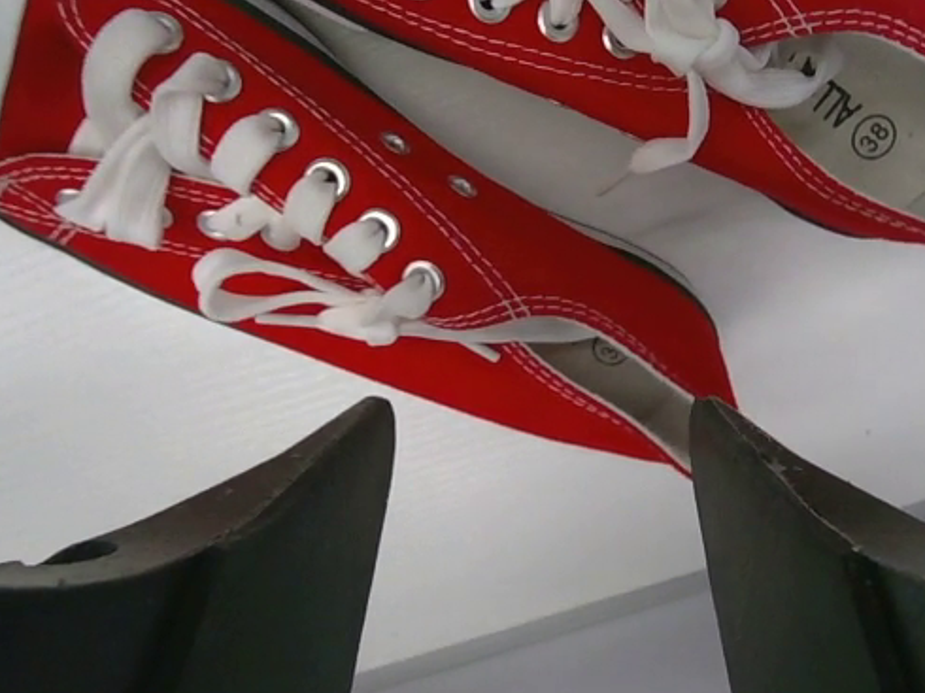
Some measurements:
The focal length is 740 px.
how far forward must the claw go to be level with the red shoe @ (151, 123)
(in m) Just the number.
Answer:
0.055
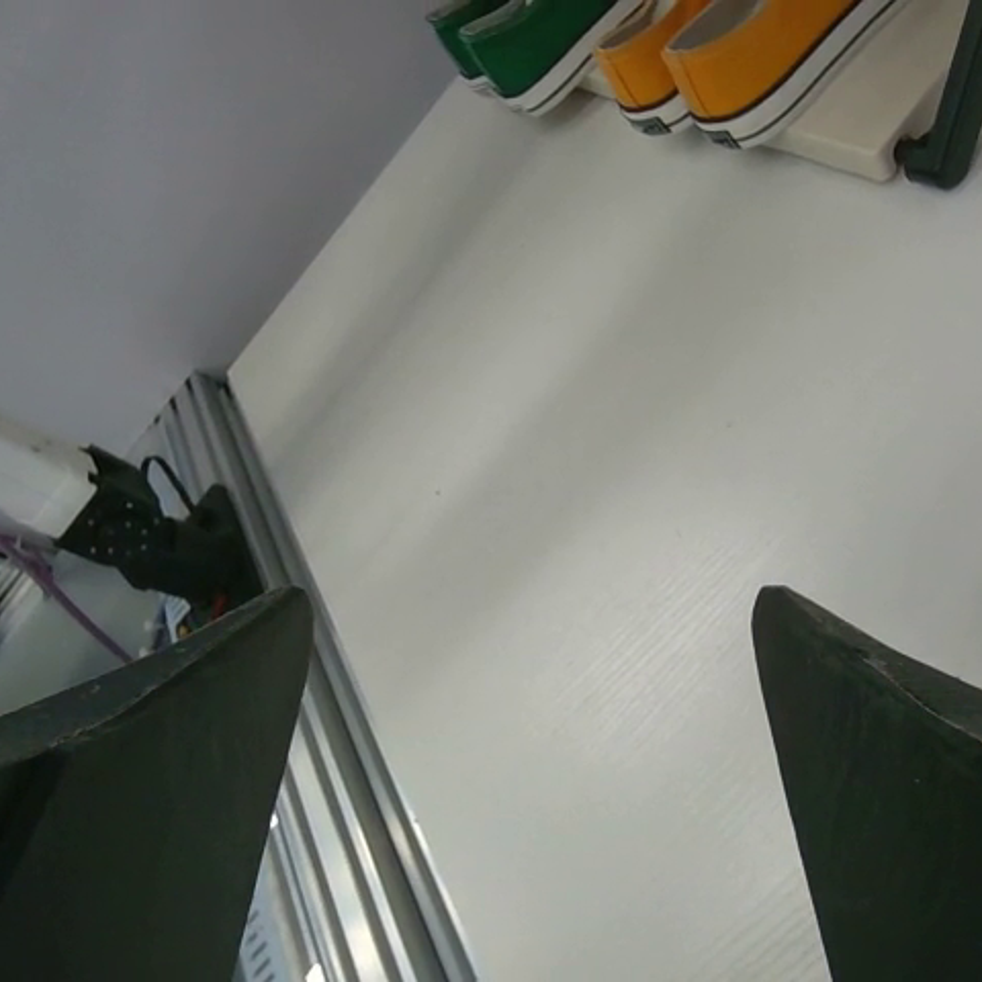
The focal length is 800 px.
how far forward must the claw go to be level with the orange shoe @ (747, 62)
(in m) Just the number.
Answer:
0.385
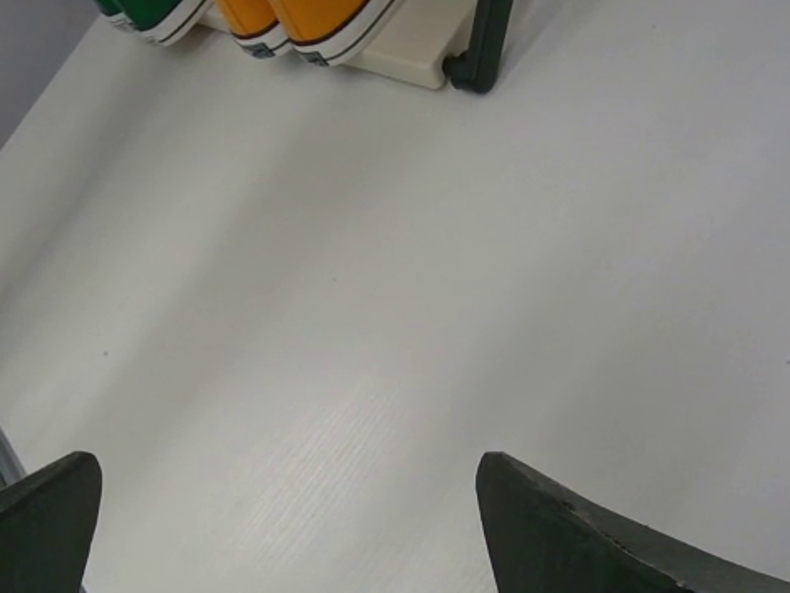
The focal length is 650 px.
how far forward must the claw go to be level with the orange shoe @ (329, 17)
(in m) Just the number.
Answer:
0.418
